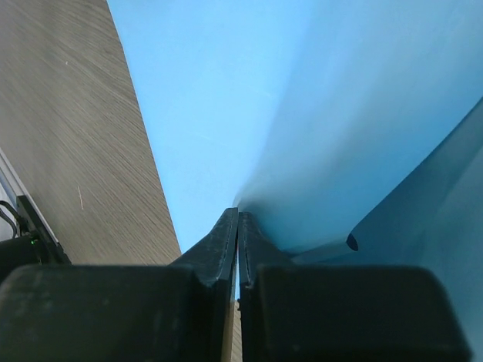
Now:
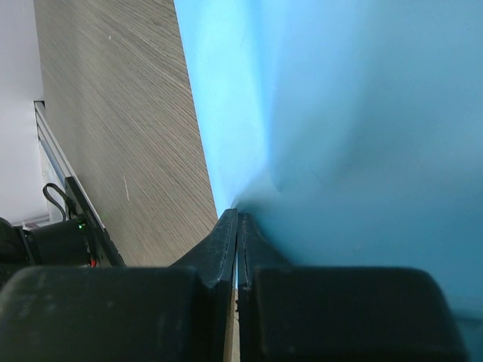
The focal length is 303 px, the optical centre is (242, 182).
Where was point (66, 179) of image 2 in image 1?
[18, 197]
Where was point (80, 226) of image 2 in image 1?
[32, 242]
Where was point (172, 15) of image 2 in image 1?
[119, 45]
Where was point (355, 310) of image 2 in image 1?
on the gripper
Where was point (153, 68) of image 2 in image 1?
[105, 89]
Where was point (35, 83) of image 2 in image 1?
out of view
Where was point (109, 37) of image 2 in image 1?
[65, 62]
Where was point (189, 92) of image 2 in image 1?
[136, 107]
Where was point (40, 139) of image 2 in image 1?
out of view
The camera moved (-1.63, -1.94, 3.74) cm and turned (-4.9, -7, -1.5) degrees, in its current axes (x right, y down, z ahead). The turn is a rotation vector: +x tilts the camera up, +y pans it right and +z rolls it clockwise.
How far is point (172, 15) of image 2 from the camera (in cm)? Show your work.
Match in image 1: (119, 45)
Lens distortion: small
Corrected for the turn = (119, 45) rotated by (4.9, 7, 1.5) degrees = (160, 16)
Parallax in x = 160 − 172 = -12 px
Pixels from centre = 160 − 242 = -82 px
Depth = (focal length × move right − pixels from centre × move ahead) ÷ parallax = (303 × (-1.63) − (-82) × 3.74) ÷ (-12) = (-493.89 − (-306.68)) ÷ (-12) = -187.21 ÷ (-12) = 15.6 cm
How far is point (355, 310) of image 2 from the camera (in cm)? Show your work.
Match in image 1: it moves with the camera, so can't triangulate
Depth by eye ≈ 3.1 cm
